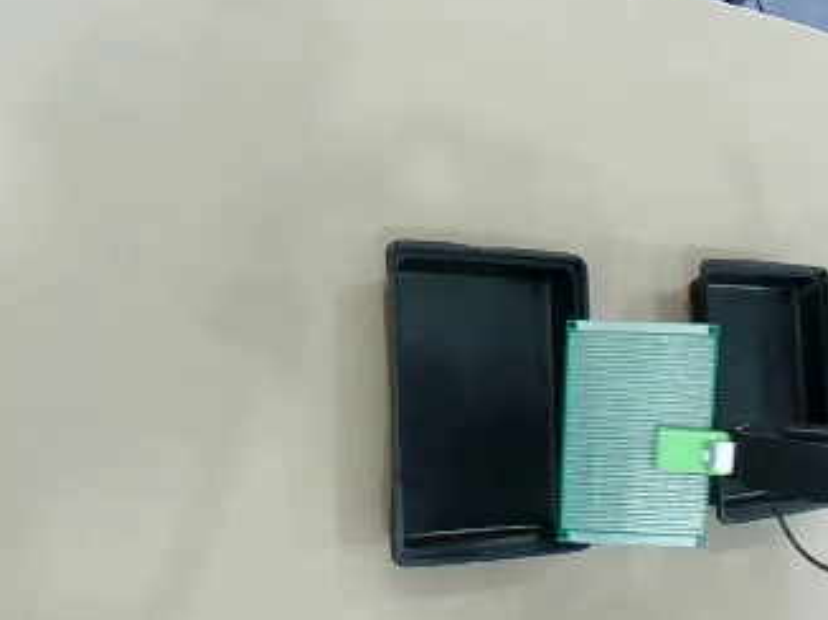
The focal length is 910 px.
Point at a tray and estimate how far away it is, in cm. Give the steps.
Location: (478, 318)
Edge pixels: (487, 251), (492, 561)
Size in the image = sqrt((492 - 487)^2 + (561 - 251)^2) = 310 px
Real size: about 18.9 cm
Distance = focal length * real size / size in the image = 910 * 18.9 / 310 = 55.5 cm
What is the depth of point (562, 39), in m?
0.609
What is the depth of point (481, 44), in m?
0.580
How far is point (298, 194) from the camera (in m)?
0.528
